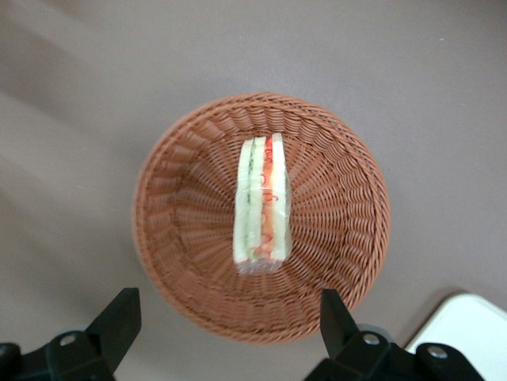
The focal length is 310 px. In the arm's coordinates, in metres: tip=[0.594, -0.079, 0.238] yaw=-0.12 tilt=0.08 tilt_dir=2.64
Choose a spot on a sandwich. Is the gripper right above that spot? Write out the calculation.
Sandwich: at (263, 204)
Going straight down, the gripper lands at: (251, 234)
Gap right in the picture ≈ 0.010 m
Gap up in the picture ≈ 0.025 m
Picture right, in the arm's axes = (cos(yaw), sin(yaw)) = (cos(-0.12), sin(-0.12)) = (0.993, -0.120)
Picture up, in the arm's axes = (-sin(yaw), cos(yaw)) = (0.120, 0.993)
Move = gap right × picture right + gap up × picture up = 0.010 × (0.993, -0.120) + 0.025 × (0.120, 0.993) = (0.013, 0.024) m
Goal = tip + move = (0.594, -0.079) + (0.013, 0.024) = (0.607, -0.055) m
Distance to move = √(0.013² + 0.024²) = 0.027 m
Lined up (within 0.02 m)? 0.027 ≥ 0.02, so no
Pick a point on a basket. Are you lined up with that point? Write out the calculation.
Basket: at (170, 237)
Going straight down, the gripper lands at: (251, 234)
Gap right in the picture ≈ -0.112 m
Gap up in the picture ≈ -0.033 m
Picture right, in the arm's axes = (cos(yaw), sin(yaw)) = (cos(-0.12), sin(-0.12)) = (0.993, -0.120)
Picture up, in the arm's axes = (-sin(yaw), cos(yaw)) = (0.120, 0.993)
Move = gap right × picture right + gap up × picture up = -0.112 × (0.993, -0.120) + (-0.033) × (0.120, 0.993) = (-0.115, -0.019) m
Goal = tip + move = (0.594, -0.079) + (-0.115, -0.019) = (0.479, -0.098) m
Distance to move = √((-0.115)² + (-0.019)²) = 0.117 m
Lined up (within 0.02 m)? 0.117 ≥ 0.02, so no
